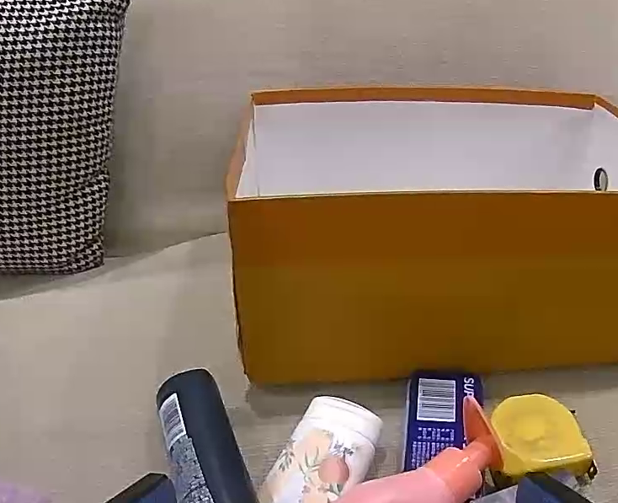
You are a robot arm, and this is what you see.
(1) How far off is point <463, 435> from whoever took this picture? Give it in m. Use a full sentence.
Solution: The distance between the lens and point <463, 435> is 0.310 meters.
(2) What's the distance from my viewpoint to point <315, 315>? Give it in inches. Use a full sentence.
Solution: Relative to the camera, point <315, 315> sits at a depth of 13.1 inches.
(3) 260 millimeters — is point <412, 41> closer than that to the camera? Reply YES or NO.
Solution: NO
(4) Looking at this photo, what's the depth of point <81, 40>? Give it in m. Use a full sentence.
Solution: The camera is separated from point <81, 40> by 0.424 meters.
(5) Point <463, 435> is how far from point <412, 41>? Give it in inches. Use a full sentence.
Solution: Taking depth into account, point <412, 41> and point <463, 435> are 13.9 inches apart.
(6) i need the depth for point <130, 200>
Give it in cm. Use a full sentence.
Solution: Point <130, 200> lies at roughly 52.9 centimeters from the camera.
